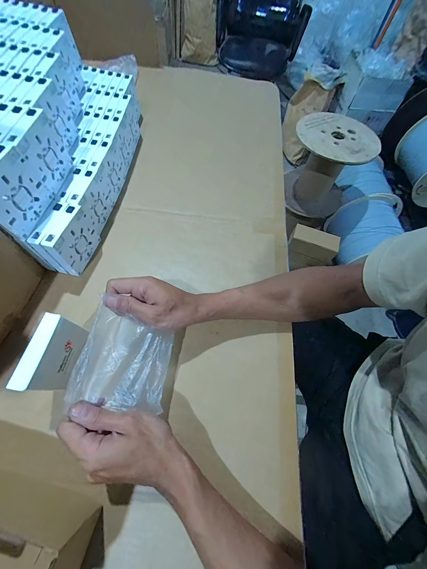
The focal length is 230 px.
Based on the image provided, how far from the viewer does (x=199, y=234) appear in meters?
0.459

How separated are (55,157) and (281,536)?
1.968ft

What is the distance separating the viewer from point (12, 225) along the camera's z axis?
0.302 m

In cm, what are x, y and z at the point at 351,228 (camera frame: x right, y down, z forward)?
(65.6, -26.6, 107.4)

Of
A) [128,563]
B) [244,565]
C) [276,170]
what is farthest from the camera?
[276,170]

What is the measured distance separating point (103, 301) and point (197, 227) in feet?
0.851

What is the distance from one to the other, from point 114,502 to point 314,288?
0.369 metres

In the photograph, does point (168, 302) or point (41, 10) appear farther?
point (41, 10)

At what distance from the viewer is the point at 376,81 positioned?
129.1 cm

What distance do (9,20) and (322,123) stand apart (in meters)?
0.999

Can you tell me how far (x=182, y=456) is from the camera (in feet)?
0.791

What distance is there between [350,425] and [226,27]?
2.322 metres

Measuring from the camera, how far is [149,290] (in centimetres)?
28.5

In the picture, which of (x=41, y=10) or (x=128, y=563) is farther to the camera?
(x=41, y=10)

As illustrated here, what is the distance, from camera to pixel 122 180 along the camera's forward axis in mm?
495

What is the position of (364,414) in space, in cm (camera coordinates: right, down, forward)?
(22.9, 19.7, 34.1)

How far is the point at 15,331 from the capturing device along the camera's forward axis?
1.175 feet

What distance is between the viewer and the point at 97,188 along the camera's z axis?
41.2cm

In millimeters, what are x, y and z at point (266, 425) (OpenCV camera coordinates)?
(77, 203, 324)

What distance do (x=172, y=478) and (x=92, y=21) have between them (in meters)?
1.127

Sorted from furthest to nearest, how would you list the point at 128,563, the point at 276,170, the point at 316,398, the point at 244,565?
1. the point at 276,170
2. the point at 316,398
3. the point at 128,563
4. the point at 244,565

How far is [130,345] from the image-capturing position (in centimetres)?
28.5

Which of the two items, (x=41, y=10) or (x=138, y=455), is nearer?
(x=138, y=455)
